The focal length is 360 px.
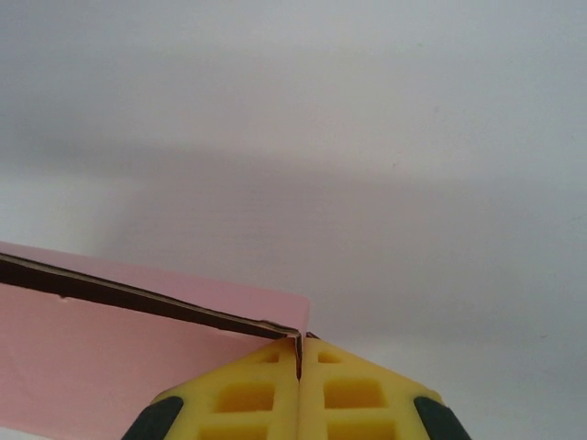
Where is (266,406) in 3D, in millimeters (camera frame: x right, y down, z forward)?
(-6, 38, 72)

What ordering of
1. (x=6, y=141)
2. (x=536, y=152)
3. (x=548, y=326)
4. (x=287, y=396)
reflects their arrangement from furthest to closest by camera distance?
(x=6, y=141)
(x=536, y=152)
(x=548, y=326)
(x=287, y=396)

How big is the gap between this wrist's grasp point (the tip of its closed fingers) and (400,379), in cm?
3.0

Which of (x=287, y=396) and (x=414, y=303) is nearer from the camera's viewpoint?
(x=287, y=396)

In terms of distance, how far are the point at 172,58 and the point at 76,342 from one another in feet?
0.781

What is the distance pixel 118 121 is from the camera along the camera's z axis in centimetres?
26.1

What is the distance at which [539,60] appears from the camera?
0.815 feet

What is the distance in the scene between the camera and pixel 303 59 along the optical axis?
267 millimetres

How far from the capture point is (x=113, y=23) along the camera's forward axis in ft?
0.976

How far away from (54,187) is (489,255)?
28.6 centimetres

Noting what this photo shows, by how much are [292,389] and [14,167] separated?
0.934 ft

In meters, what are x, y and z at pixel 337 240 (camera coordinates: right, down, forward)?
(0.026, 0.013, 0.217)

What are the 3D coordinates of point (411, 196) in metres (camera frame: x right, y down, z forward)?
(0.072, -0.014, 0.222)

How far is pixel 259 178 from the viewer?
0.236m

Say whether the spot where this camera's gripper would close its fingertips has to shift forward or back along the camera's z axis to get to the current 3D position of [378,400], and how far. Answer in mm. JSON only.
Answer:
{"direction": "back", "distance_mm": 26}

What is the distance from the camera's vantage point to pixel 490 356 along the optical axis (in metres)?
0.188

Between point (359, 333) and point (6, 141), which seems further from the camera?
point (6, 141)

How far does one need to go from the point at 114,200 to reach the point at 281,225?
0.115 m

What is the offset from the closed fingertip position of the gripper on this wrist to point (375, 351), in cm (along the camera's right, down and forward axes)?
(4.3, 3.6, 10.0)

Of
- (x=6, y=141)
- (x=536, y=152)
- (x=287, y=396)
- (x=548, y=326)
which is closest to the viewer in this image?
(x=287, y=396)

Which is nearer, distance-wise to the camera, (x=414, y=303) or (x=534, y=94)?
(x=414, y=303)

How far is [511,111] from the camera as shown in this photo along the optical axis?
0.237 meters

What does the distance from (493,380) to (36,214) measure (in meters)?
0.298

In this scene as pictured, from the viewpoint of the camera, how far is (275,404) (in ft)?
0.205

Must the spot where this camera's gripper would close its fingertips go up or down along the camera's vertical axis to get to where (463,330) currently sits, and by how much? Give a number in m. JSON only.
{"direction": "down", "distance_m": 0.025}

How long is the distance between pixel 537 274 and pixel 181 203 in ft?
0.715

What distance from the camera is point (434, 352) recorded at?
0.191 m
